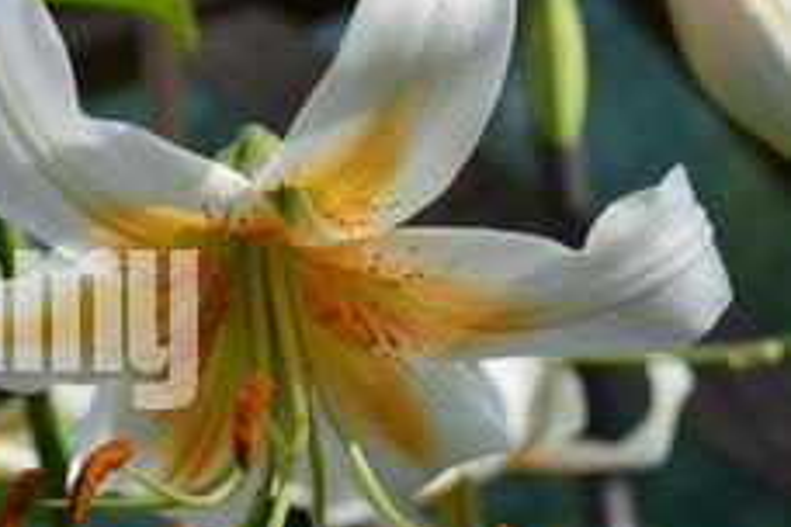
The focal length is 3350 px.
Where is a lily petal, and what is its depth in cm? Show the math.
Location: (529, 286)
Edges: (307, 303), (723, 272)
Apparent size = sqrt((723 - 307)^2 + (303 - 272)^2) = 417 px
True size: about 7.9 cm
Distance = focal length * true size / apparent size = 3350 * 7.9 / 417 = 63.5 cm
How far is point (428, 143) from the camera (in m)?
0.607
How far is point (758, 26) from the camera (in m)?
0.682
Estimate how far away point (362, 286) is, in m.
0.670
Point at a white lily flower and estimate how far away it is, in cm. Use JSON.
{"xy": [303, 234], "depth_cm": 65.5}
